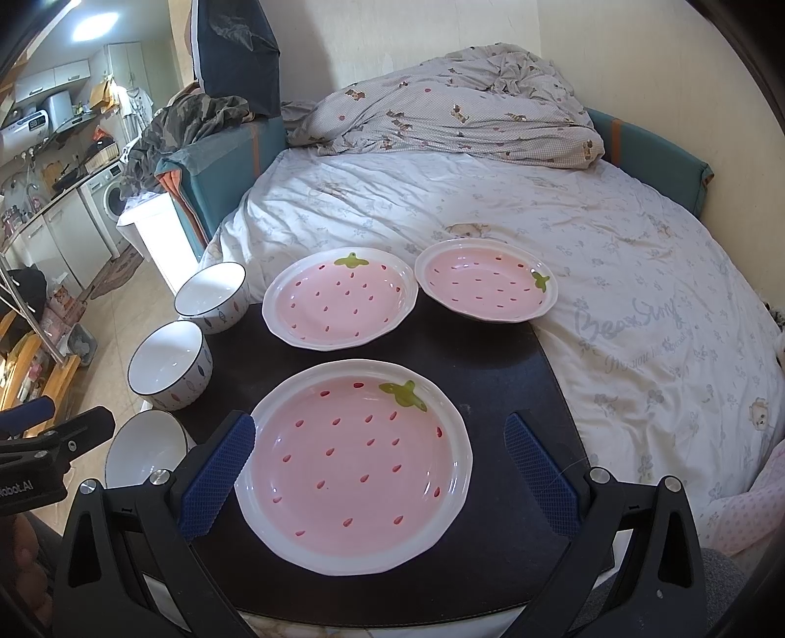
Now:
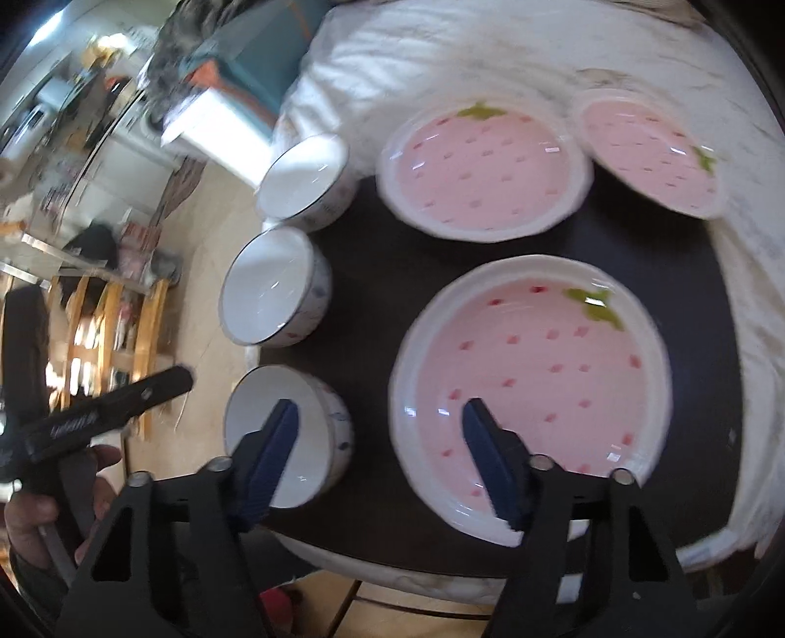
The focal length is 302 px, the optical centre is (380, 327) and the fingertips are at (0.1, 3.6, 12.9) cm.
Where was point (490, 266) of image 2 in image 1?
[321, 366]
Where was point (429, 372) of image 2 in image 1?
[268, 436]
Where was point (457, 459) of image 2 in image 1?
[286, 505]
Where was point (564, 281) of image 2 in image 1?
[380, 378]
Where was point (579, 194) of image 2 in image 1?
[402, 320]
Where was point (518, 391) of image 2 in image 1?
[339, 458]
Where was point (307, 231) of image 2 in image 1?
[204, 332]
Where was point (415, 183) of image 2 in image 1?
[288, 310]
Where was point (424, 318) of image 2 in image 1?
[270, 398]
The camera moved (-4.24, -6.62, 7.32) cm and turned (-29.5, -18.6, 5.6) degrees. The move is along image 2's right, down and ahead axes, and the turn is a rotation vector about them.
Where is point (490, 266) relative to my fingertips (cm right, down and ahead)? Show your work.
Same point in image 1: (321, 366)
Lens distortion: too large to triangulate
Depth ≈ 20.1 cm
Right of the camera ≈ 7.8 cm
Down from the camera ≈ -4.3 cm
From the fingertips = (right, down, depth) − fingertips = (7.8, -4.3, 20.1) − (0.1, 3.6, 12.9) = (7.7, -7.9, 7.2) cm
Between the fingers? no
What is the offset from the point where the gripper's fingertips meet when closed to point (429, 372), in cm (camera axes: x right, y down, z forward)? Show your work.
Same point in image 1: (268, 436)
Lens distortion: too large to triangulate
Depth ≈ 20.0 cm
Right of the camera = (x − centre x) × depth / focal length = (429 − 380) × 20.0 / 302 = 3.2 cm
Down from the camera = (y − centre y) × depth / focal length = (372 − 327) × 20.0 / 302 = 3.0 cm
From the fingertips = (right, down, depth) − fingertips = (3.2, 3.0, 20.0) − (0.1, 3.6, 12.9) = (3.1, -0.6, 7.1) cm
Between the fingers? no
